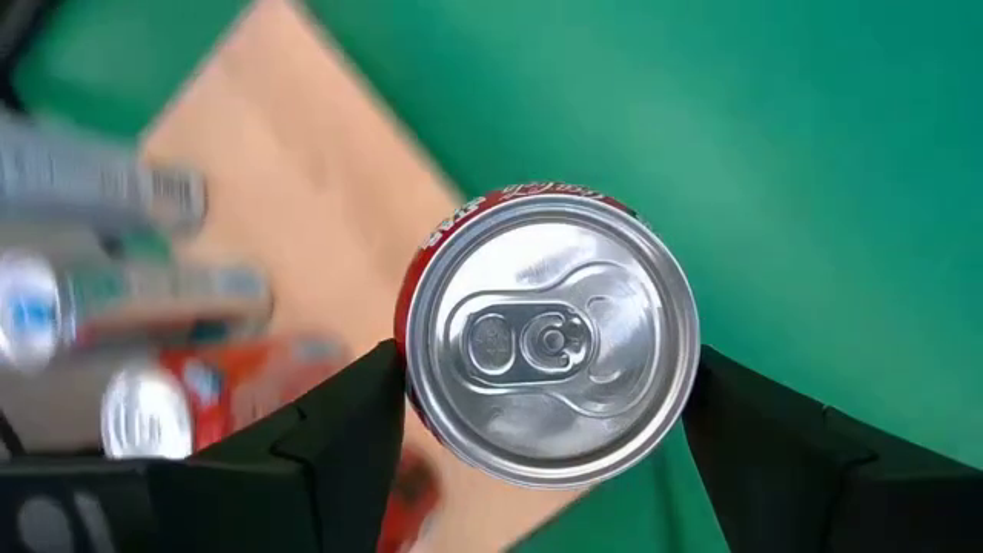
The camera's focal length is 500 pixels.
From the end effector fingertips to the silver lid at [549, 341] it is 2 cm.
